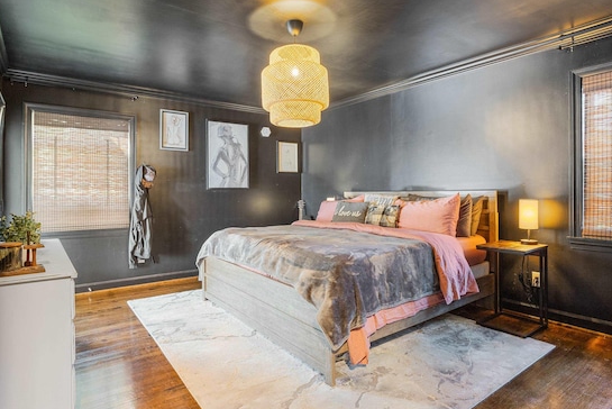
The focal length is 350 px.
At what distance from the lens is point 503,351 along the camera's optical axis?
110 inches

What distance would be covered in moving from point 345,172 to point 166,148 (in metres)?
2.66

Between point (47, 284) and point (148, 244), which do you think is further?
point (148, 244)

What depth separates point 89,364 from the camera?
8.36ft

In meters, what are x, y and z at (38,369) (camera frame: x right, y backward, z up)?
(-1.25, -1.65, -0.77)

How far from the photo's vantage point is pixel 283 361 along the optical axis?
2607mm

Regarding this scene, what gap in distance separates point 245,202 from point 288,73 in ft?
10.6

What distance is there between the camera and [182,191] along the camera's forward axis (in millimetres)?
5057

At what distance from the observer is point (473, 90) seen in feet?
12.9

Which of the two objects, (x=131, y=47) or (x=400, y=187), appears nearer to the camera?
(x=131, y=47)

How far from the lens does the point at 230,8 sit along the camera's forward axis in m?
2.60

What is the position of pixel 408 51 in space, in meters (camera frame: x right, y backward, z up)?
(1.02, -3.53, 1.54)

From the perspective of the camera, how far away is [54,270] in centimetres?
181

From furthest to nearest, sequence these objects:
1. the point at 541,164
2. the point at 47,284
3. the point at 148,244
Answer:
the point at 148,244 → the point at 541,164 → the point at 47,284

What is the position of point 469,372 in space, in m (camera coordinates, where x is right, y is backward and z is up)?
(1.10, -2.47, -1.13)

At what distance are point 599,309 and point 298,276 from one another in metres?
2.65

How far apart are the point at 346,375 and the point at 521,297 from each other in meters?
2.22

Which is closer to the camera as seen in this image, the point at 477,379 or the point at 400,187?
the point at 477,379

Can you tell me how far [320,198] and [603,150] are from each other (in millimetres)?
3728

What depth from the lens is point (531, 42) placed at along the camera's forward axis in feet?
10.8

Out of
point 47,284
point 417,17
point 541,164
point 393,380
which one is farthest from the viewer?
point 541,164

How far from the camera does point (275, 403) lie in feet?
6.87

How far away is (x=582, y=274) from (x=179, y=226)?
4.65 metres
